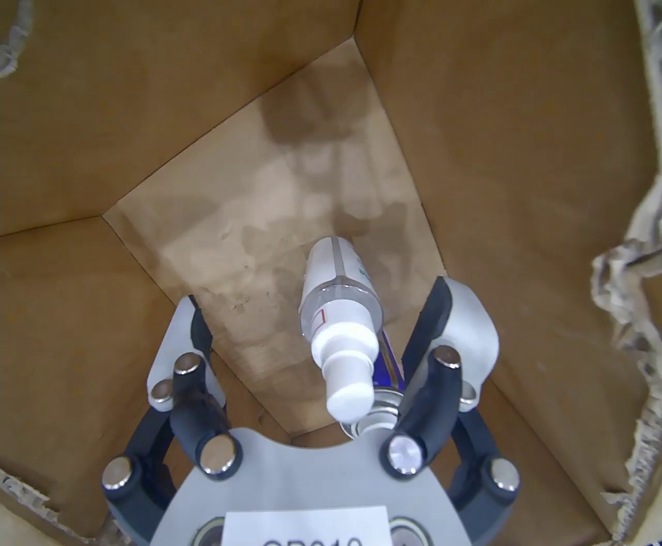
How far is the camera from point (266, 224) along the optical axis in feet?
0.637

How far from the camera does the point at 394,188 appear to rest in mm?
184

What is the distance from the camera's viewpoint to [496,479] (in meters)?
0.063

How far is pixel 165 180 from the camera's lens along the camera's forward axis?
0.181m

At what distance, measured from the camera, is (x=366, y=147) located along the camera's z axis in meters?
0.173

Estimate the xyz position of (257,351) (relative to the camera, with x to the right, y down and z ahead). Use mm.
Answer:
(-62, 74, 239)

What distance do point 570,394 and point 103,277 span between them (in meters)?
0.277

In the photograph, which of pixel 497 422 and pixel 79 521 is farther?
pixel 497 422

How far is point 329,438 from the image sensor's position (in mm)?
262

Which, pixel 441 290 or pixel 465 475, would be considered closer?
pixel 465 475

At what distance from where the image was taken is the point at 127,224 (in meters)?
0.194

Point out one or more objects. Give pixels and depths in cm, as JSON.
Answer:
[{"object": "white spray bottle", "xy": [340, 305], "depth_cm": 9.7}]

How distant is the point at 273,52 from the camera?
123 mm

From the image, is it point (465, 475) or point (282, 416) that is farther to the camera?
point (282, 416)

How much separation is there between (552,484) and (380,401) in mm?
126

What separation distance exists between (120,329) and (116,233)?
82 mm

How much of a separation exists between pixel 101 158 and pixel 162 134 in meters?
0.034

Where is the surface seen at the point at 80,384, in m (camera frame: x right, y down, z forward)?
(-0.133, 0.060, 0.132)
